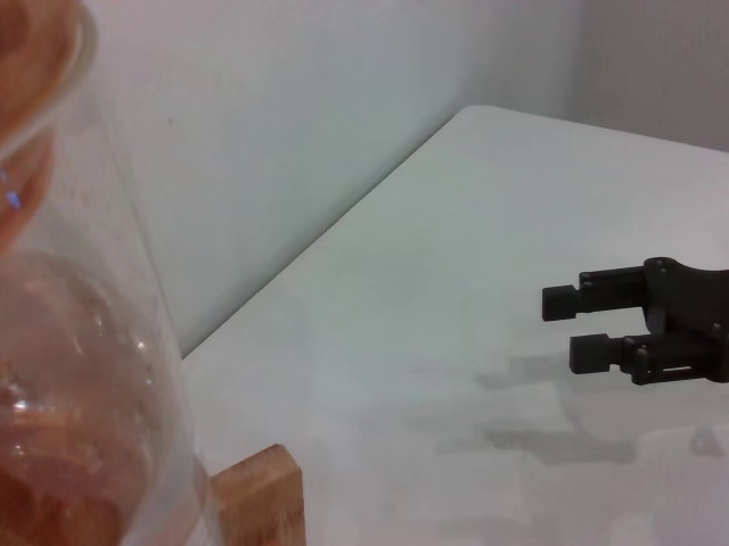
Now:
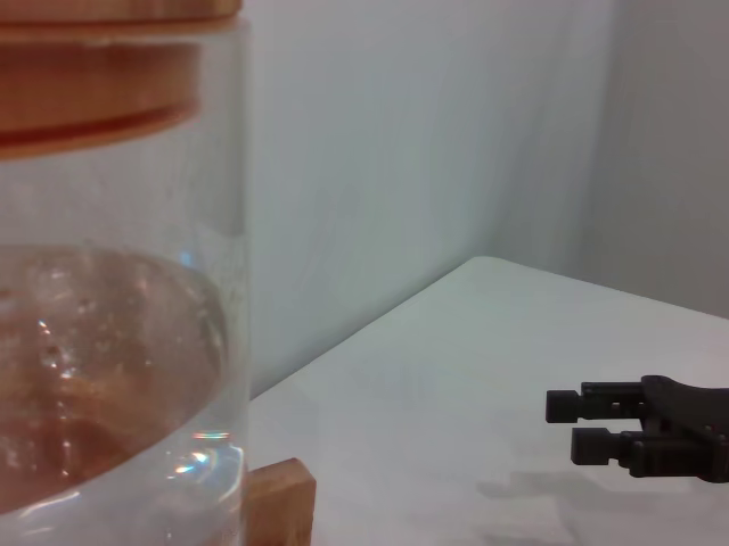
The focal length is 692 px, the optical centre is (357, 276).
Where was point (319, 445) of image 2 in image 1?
[314, 349]
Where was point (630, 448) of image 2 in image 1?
[632, 355]
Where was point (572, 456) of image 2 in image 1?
[570, 365]
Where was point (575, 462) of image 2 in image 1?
[574, 371]
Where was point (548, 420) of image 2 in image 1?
[545, 318]
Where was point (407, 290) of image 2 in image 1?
[393, 159]
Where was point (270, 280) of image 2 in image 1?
[242, 181]
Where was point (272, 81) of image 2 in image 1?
out of view
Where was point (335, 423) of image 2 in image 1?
[328, 323]
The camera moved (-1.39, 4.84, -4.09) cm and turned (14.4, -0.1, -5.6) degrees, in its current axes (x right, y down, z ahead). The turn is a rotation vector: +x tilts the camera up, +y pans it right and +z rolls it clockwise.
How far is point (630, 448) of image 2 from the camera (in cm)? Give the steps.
Match in image 1: (632, 355)
Lens distortion: small
With the camera's turn undone = (632, 355) rotated by (-14.4, 0.1, 5.6) degrees = (634, 570)
Parallax in y = 570 - 448 = 122 px
Pixels from centre = 570 - 276 = 294 px
Depth = (focal length * move down - pixels from centre * move ahead) / parallax = (692 * 4.84 - 294 * (-4.09)) / 122 = (3349.28 - (-1202.46)) / 122 = 4551.74 / 122 = 37.3 cm
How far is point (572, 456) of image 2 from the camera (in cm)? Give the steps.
Match in image 1: (570, 365)
Lens distortion: small
With the camera's turn undone = (570, 365) rotated by (-14.4, 0.1, 5.6) degrees = (567, 574)
Parallax in y = 574 - 456 = 118 px
Pixels from centre = 574 - 276 = 298 px
Depth = (focal length * move down - pixels from centre * move ahead) / parallax = (692 * 4.84 - 298 * (-4.09)) / 118 = (3349.28 - (-1218.82)) / 118 = 4568.1 / 118 = 38.7 cm
